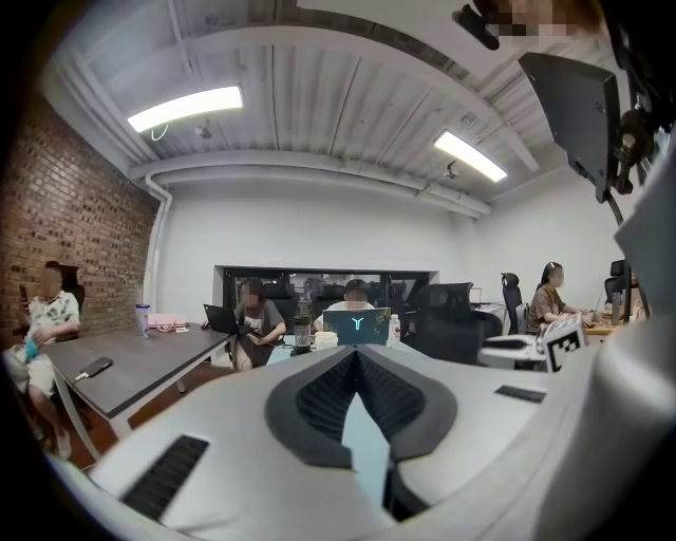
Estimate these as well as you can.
The distance from the camera to pixel (320, 126) is 1.50 meters.
Comparing how far pixel (376, 122) and pixel (386, 210) are from the camera, the farther is pixel (386, 210).
A string stretched from pixel (386, 210) to pixel (259, 347) would measure 2.51 meters.
